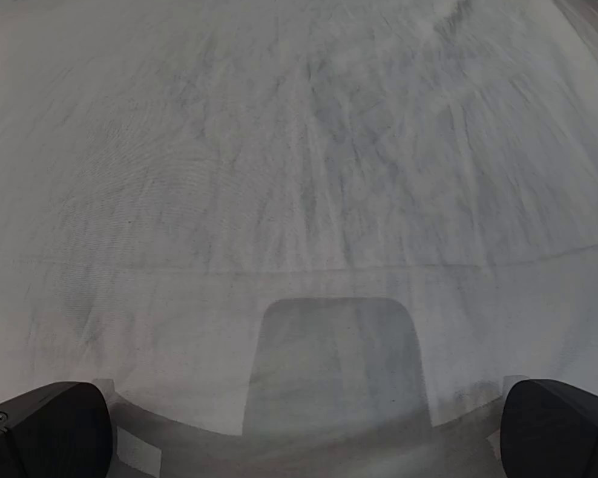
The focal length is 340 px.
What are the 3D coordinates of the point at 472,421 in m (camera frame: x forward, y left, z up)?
(0.074, -0.044, -0.048)

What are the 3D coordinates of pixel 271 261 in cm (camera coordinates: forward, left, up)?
(10.4, 0.8, -0.7)

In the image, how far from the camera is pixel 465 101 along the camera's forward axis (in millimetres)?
149

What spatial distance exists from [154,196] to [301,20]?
0.568 feet

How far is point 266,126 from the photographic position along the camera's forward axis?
0.459 feet

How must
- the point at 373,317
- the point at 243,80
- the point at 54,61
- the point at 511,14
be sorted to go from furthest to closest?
the point at 511,14, the point at 54,61, the point at 243,80, the point at 373,317

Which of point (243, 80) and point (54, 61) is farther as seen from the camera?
point (54, 61)

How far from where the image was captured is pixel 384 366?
0.085 metres

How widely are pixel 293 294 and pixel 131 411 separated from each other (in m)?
0.057

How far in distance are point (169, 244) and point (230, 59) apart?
0.412ft

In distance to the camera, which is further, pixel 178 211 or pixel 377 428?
pixel 178 211

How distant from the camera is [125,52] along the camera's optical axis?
19.8cm

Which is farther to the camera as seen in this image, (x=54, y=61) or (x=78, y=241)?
(x=54, y=61)

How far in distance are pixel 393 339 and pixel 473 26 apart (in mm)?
250

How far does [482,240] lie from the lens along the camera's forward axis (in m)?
0.105

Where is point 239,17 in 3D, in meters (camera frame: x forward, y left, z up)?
(0.218, 0.045, 0.163)

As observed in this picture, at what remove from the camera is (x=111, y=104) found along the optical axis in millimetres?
160

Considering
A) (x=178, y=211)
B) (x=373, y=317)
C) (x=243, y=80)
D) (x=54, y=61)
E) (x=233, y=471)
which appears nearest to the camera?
(x=233, y=471)

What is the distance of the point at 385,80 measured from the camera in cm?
16.0

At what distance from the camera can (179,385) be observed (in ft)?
0.274

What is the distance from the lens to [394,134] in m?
0.135

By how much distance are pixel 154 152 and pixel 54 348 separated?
0.286 feet

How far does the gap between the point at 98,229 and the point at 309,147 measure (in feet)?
0.284
